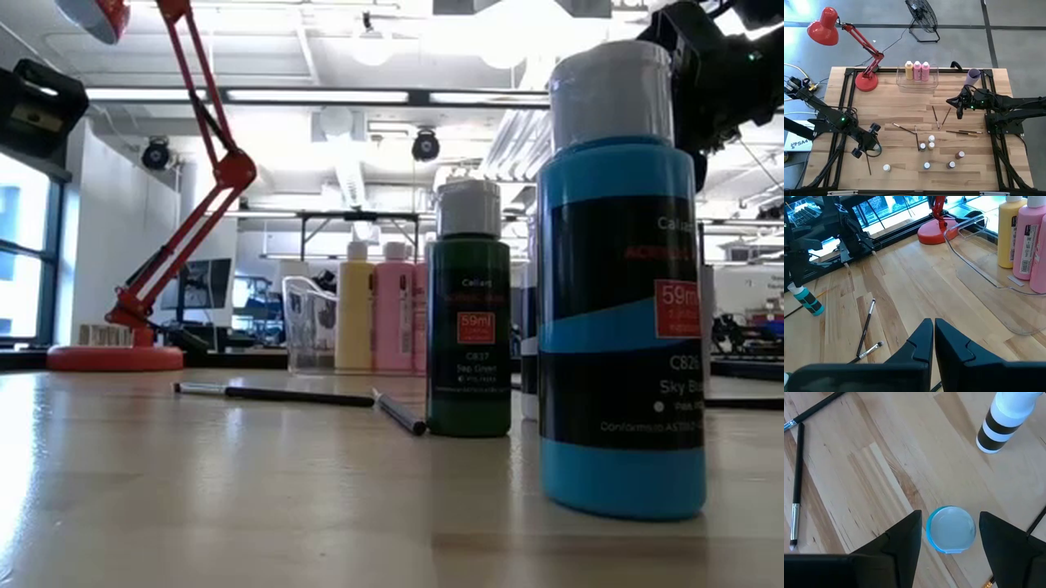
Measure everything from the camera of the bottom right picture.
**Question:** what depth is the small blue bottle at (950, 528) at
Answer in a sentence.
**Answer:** I'd estimate 104 mm.

